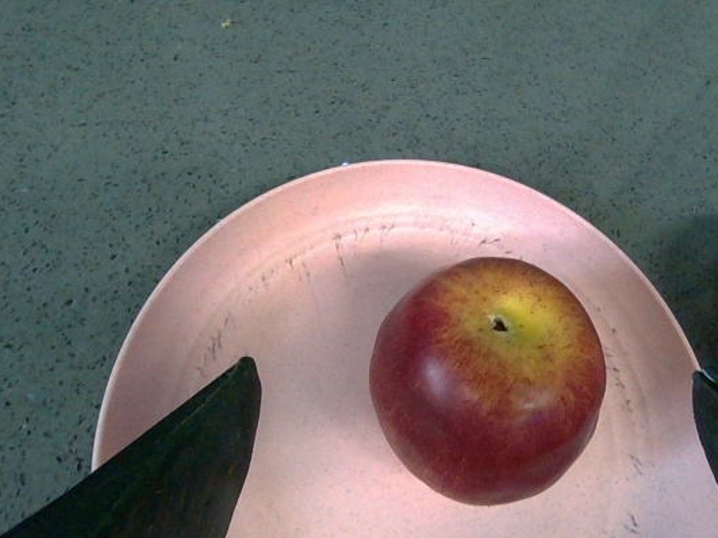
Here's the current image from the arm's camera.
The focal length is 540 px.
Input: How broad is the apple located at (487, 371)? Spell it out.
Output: eight centimetres
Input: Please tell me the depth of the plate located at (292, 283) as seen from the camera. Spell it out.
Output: twenty-three centimetres
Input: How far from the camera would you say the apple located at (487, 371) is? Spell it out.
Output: fifteen centimetres
